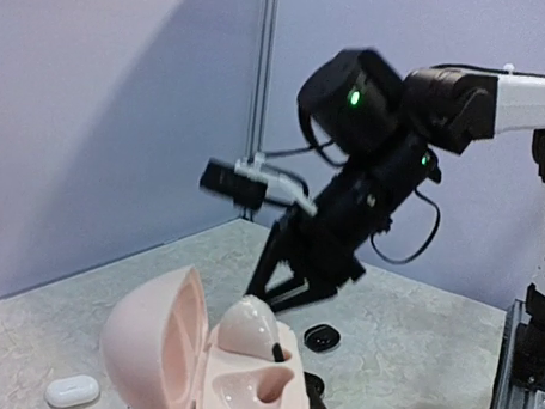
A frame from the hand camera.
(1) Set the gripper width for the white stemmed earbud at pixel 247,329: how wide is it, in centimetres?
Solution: 1.2cm
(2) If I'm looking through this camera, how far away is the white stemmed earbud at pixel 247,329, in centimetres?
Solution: 8.2cm
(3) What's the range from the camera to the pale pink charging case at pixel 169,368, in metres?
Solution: 0.068m
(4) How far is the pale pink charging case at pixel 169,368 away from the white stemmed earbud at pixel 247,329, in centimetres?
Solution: 2.0cm
